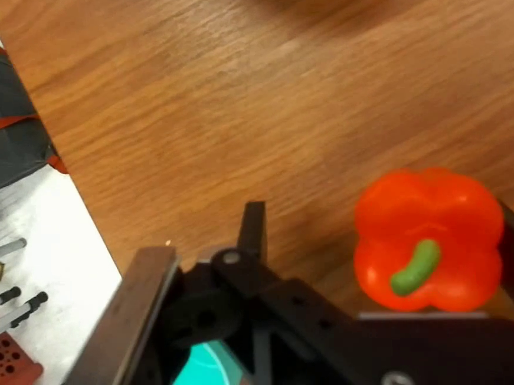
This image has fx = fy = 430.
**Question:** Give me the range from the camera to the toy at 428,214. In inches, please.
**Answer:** 5.0 in

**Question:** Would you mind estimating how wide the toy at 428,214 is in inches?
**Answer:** 1.6 in

